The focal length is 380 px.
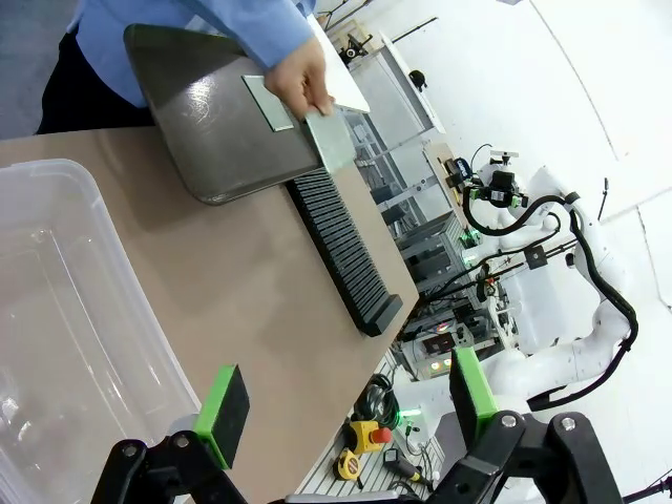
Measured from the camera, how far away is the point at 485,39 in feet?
11.261

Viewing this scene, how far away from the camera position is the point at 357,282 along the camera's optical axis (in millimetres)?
849

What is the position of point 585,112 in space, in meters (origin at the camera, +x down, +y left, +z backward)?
(-1.546, -2.660, -3.246)

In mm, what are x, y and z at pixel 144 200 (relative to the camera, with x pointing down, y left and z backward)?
(-80, 266, -479)

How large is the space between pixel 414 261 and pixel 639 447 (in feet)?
9.498

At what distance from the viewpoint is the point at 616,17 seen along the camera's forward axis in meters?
2.683

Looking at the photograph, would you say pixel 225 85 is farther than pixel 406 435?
No

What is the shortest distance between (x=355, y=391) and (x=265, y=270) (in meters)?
0.302

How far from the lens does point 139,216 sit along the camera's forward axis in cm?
46.2

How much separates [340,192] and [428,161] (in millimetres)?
1517

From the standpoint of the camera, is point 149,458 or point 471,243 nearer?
point 149,458

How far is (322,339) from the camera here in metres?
0.700

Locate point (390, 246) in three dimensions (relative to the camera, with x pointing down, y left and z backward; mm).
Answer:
(-35, -163, -1144)

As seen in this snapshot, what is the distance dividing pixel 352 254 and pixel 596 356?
67.5 cm

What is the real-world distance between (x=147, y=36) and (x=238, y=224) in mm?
348

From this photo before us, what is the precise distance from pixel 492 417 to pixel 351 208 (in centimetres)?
92.7

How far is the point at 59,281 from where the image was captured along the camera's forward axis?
337mm

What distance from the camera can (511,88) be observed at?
350.3cm

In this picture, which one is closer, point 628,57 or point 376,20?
point 628,57

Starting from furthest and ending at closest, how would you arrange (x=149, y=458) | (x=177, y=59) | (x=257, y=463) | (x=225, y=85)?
(x=225, y=85) → (x=177, y=59) → (x=257, y=463) → (x=149, y=458)

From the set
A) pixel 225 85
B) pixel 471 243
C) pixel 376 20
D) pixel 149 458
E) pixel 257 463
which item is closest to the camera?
pixel 149 458

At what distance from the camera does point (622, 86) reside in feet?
9.664

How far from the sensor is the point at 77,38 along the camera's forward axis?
44.0cm
